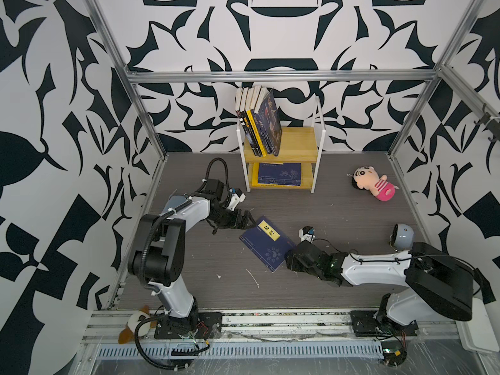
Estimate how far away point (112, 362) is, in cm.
69.8
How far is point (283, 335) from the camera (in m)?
0.74
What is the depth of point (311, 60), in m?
0.93
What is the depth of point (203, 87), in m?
1.01
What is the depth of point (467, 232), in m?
0.76
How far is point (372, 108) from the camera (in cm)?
110.9
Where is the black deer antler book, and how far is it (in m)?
(252, 135), 0.859 m
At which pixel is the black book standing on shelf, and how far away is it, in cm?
(240, 114), 79.8 cm
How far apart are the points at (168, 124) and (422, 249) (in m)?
1.10
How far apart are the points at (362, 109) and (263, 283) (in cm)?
85.9
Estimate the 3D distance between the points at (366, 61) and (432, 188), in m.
0.58
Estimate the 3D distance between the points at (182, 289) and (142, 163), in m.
0.71
